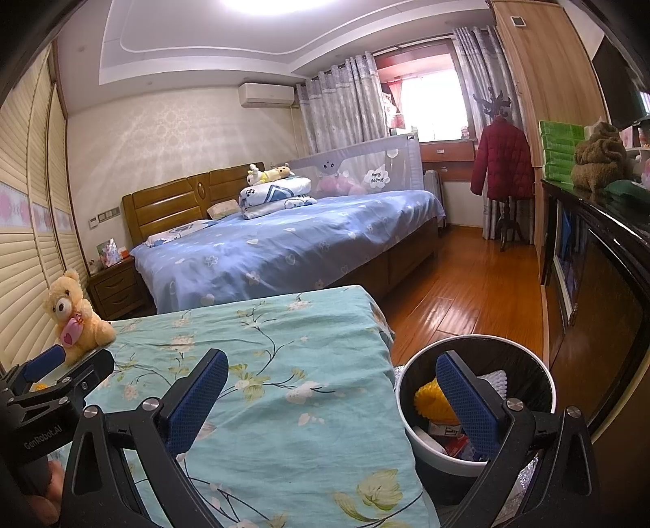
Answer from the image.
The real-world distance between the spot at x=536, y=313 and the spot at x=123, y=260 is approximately 292 cm.
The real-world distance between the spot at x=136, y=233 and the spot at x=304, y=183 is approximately 166 cm.
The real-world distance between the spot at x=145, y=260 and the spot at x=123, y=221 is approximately 114 cm.
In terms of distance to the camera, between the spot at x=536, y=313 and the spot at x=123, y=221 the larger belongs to the spot at x=123, y=221.
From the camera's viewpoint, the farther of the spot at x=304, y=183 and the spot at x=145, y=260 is the spot at x=304, y=183.
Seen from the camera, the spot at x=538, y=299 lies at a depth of 101 cm.
